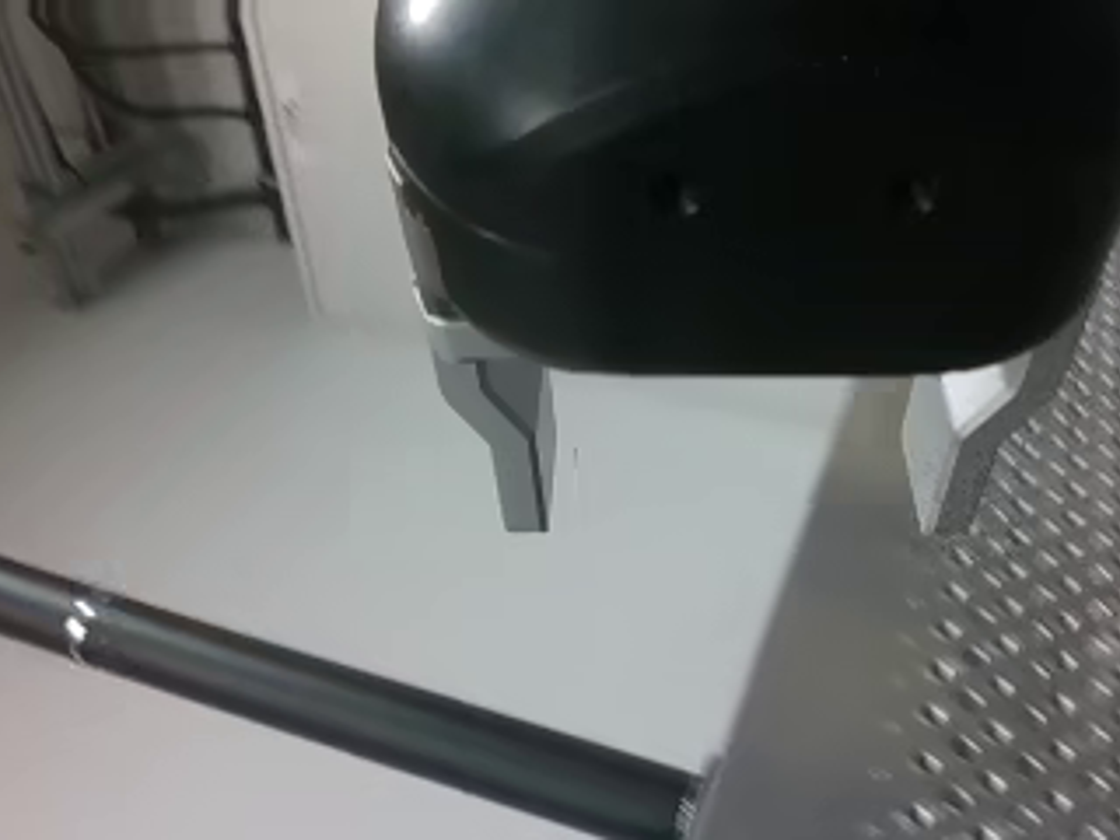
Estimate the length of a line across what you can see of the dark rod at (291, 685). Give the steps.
Actual span ≈ 2.8 cm
Edge pixels: (278, 727), (301, 654)
Span in the image = sqrt((301 - 278)^2 + (727 - 654)^2) = 77 px
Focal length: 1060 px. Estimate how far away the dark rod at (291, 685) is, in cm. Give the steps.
Distance = focal length * actual span / span in the image = 1060 * 2.8 / 77 = 38.5 cm
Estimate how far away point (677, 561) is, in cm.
136.0
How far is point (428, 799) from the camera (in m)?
1.09
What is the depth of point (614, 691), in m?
1.20
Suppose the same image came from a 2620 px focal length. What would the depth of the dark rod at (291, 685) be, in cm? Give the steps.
Distance = focal length * actual span / span in the image = 2620 * 2.8 / 77 = 95.3 cm
